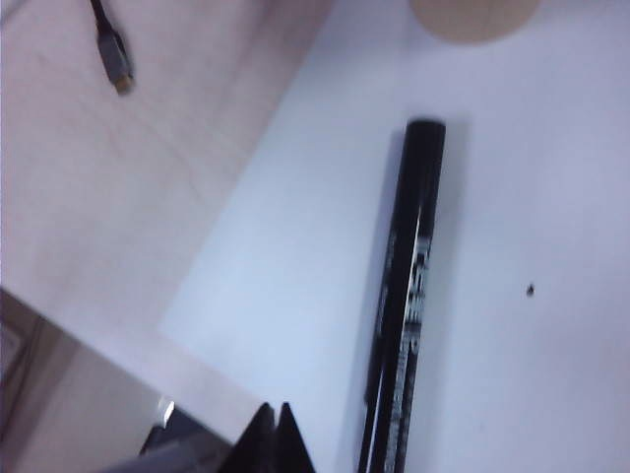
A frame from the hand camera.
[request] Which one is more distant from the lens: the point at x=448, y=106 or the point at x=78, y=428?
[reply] the point at x=78, y=428
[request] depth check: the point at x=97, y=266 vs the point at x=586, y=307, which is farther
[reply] the point at x=97, y=266
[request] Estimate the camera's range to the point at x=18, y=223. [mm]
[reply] 223 millimetres
